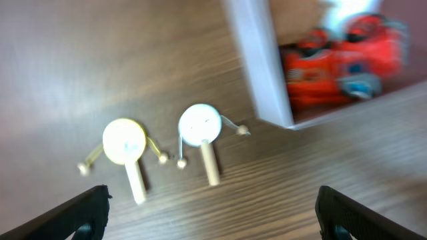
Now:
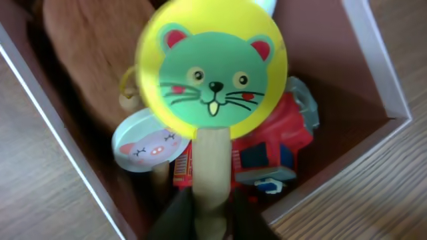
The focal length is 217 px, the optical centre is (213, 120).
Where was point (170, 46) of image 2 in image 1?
out of view
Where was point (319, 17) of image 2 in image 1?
out of view
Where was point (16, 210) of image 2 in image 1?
[173, 86]
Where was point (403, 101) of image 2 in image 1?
out of view
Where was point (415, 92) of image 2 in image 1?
out of view
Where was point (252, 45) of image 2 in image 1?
out of view
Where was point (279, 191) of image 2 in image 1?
[365, 94]
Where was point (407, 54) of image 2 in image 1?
out of view
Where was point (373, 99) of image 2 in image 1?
out of view
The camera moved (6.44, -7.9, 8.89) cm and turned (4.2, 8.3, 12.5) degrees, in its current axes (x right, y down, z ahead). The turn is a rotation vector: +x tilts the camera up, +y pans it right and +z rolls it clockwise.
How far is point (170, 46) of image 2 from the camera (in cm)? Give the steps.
Match in image 1: out of view, so can't triangulate
Depth by eye ~ 7.5 cm
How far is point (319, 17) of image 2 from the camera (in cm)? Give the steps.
Match in image 1: out of view, so can't triangulate
Depth by eye ~ 16.1 cm
